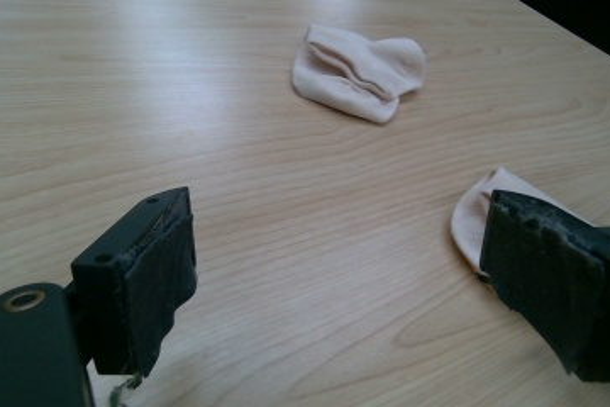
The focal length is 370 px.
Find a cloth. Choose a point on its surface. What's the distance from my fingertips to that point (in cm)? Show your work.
Where the fingertips would meet: pixel (334, 210), depth ≈ 11.2 cm
Cloth: pixel (354, 72), depth ≈ 26.6 cm
Ahead = object depth - fingertip depth = 26.6 - 11.2 = 15.4 cm
Right of the fingertips ≈ 2.9 cm
Down from the fingertips ≈ -9.7 cm
Distance = √(ahead² + right² + down²) = √(15.4² + 2.9² + (-9.7)²) = 18.4 cm
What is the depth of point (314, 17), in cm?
34.8
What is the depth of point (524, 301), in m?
0.080
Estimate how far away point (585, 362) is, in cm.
6.4
